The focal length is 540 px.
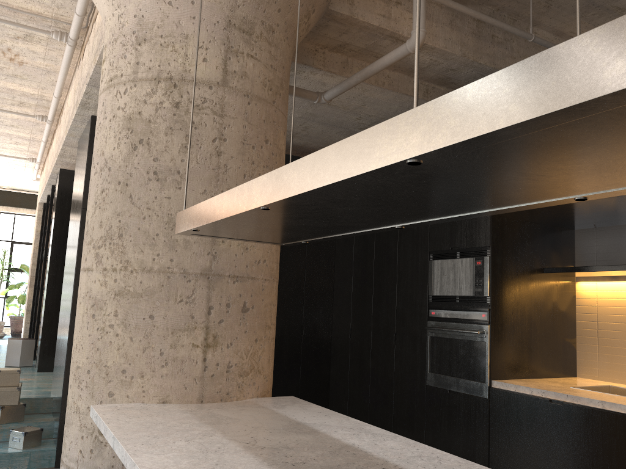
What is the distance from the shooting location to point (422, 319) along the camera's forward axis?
463cm

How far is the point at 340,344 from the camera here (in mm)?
5704

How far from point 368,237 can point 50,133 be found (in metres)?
5.03

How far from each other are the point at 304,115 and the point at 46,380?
4141 mm

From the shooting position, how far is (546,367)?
14.0 feet

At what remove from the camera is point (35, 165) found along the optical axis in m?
9.22

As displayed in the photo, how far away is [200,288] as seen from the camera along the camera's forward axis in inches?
102

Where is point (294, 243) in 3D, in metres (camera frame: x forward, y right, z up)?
(2.41, -0.08, -0.04)

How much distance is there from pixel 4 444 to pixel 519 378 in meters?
4.21

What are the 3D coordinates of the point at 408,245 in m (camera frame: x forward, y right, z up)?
(4.90, 0.86, -0.10)

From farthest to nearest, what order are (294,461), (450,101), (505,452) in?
(505,452) > (294,461) > (450,101)

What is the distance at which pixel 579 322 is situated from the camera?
14.7 feet

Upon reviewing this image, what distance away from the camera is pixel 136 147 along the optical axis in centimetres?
265

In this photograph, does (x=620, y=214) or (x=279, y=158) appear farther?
(x=620, y=214)

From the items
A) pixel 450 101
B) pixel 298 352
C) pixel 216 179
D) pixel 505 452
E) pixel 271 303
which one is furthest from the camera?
pixel 298 352

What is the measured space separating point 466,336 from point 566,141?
3.56 m

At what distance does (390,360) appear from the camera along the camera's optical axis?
495cm

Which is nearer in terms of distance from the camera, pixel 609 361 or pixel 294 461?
pixel 294 461

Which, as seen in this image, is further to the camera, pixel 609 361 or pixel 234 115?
pixel 609 361

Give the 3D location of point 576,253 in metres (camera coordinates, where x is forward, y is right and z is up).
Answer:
(4.56, 2.22, -0.16)

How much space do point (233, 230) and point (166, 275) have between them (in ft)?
2.07

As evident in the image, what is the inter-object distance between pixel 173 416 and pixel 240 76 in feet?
5.48

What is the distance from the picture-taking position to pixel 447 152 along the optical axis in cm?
92
